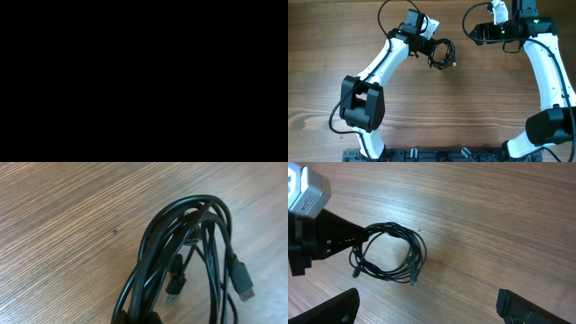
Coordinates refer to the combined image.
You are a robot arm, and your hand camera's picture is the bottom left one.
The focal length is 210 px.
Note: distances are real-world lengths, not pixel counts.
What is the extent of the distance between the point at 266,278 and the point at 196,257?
0.307 feet

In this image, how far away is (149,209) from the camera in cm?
22.8

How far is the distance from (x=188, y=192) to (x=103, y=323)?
166mm

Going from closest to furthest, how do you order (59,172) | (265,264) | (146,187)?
(59,172) → (146,187) → (265,264)

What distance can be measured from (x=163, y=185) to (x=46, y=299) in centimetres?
16.5

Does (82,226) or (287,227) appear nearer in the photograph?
(82,226)

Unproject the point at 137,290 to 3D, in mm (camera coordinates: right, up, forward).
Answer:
(-3, -19, 88)

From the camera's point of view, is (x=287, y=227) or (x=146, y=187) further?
(x=287, y=227)

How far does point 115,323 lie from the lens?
79mm

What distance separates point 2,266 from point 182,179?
0.662ft

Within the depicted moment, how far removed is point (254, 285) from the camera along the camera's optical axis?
250mm

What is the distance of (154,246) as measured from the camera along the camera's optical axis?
0.316ft

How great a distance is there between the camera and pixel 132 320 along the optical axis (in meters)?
0.085

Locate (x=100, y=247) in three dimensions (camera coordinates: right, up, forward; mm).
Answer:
(-43, -4, 210)

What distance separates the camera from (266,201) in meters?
0.270

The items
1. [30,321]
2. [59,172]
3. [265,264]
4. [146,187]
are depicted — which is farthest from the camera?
[265,264]

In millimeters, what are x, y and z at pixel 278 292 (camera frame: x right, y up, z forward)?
(161, -59, 257)

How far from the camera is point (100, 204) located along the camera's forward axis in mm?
215

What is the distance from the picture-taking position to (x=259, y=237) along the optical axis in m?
0.260

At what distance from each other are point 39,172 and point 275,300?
294mm

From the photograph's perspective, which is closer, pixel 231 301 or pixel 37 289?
pixel 37 289

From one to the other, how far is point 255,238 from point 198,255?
3.10 inches

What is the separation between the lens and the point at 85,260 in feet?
0.670
